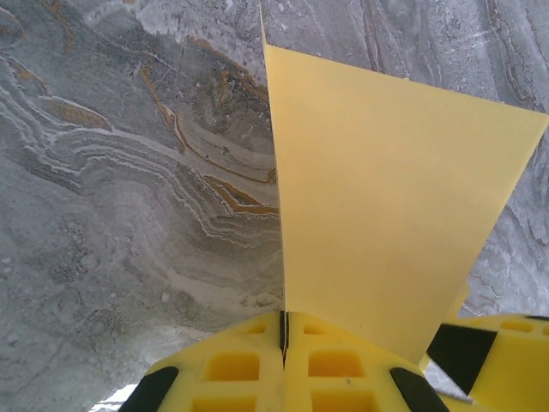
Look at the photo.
closer: point (50, 118) or point (251, 184) ... point (50, 118)
point (15, 239) z distance from camera ... 8.2 cm
estimated depth of point (30, 77) ... 8.3 cm
point (411, 32) camera depth ... 16.2 cm
point (94, 232) or point (482, 296) farther away ... point (482, 296)
